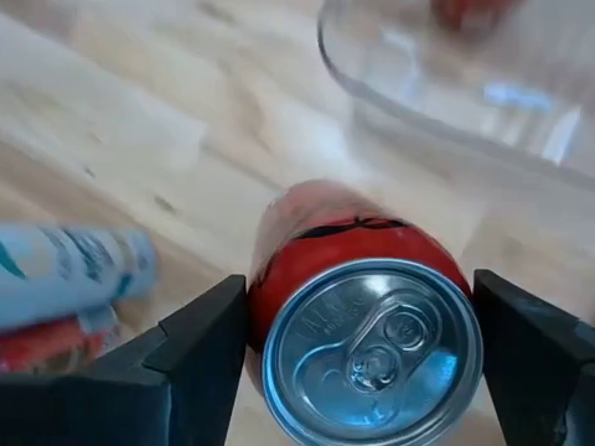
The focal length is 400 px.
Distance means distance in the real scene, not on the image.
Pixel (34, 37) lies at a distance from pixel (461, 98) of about 14.2 in.
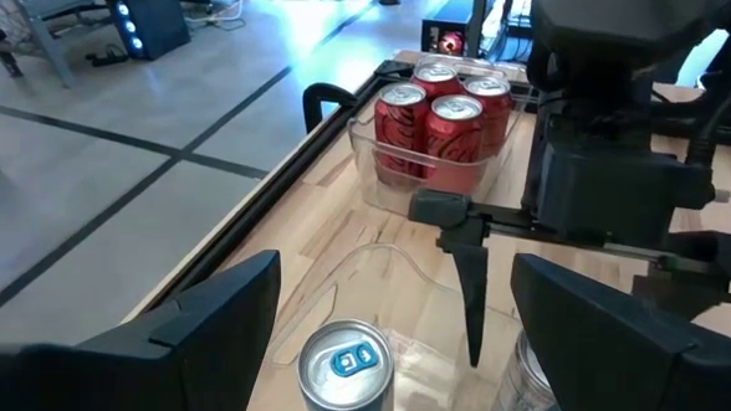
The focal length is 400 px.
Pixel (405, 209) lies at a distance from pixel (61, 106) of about 120.4 in.
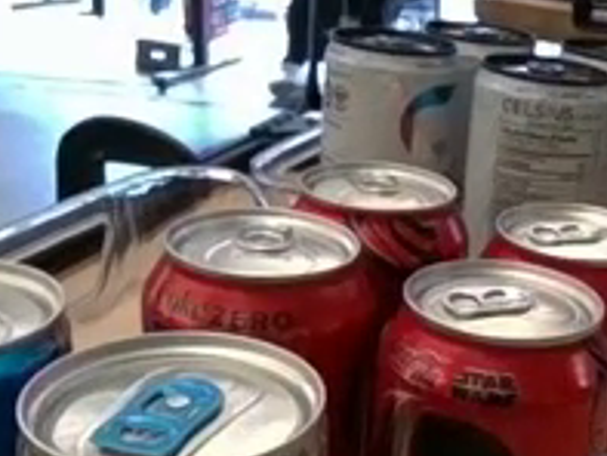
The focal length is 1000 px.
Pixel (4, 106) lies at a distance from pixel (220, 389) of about 141.0 in.
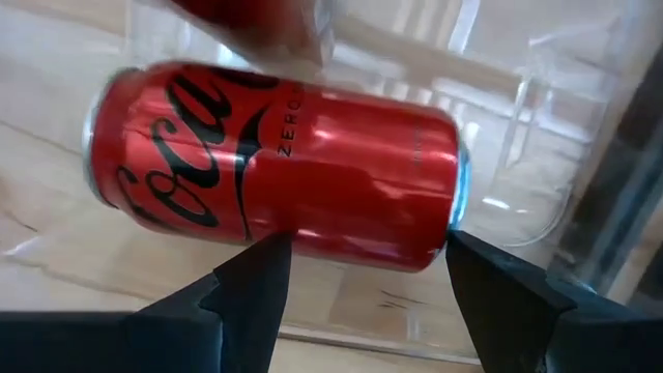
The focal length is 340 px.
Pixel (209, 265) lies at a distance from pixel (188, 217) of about 3.4 in.
